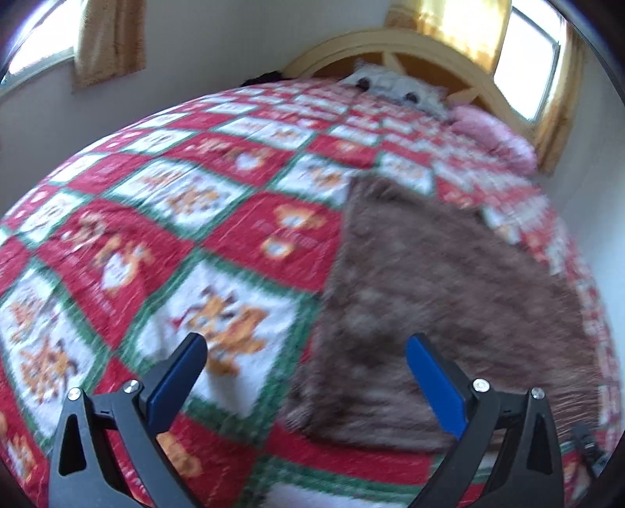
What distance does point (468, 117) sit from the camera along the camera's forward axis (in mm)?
854

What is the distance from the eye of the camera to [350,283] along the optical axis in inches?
5.43

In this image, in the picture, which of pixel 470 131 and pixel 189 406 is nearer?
pixel 189 406

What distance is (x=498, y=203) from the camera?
34.7 centimetres

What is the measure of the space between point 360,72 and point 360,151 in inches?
46.68

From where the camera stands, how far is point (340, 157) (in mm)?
283

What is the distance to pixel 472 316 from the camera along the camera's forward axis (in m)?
0.145

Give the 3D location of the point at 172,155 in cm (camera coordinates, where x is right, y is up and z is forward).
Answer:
(-16.1, 13.5, 23.6)

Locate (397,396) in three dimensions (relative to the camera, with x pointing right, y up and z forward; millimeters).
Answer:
(50, -70, 108)

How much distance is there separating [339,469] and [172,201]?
0.228m

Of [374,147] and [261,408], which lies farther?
[374,147]

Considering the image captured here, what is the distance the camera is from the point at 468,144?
0.718m

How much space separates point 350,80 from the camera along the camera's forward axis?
1.007 m

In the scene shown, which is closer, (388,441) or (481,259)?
(388,441)

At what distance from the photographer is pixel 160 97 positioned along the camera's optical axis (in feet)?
2.991

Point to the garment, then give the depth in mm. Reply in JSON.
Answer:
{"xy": [430, 297], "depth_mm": 147}

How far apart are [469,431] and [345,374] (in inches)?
2.79

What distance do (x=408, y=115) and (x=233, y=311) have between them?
0.961 meters
